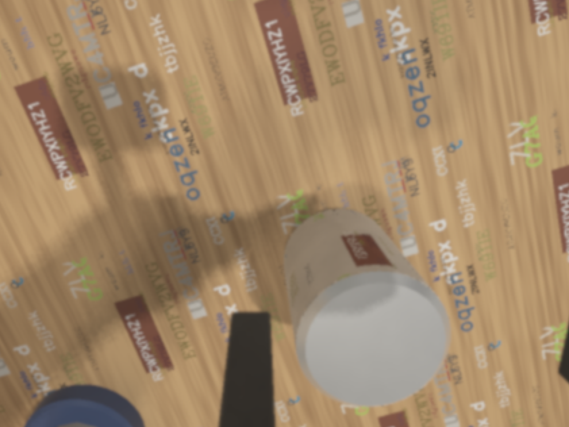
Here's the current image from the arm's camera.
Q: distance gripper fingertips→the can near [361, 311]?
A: 0.095 meters
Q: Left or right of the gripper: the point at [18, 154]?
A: Left
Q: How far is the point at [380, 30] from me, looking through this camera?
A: 0.275 meters
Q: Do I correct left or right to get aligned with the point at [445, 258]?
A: Right
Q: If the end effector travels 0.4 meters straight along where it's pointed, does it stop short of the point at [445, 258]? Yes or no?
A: No
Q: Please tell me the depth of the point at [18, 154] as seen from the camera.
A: 0.294 meters
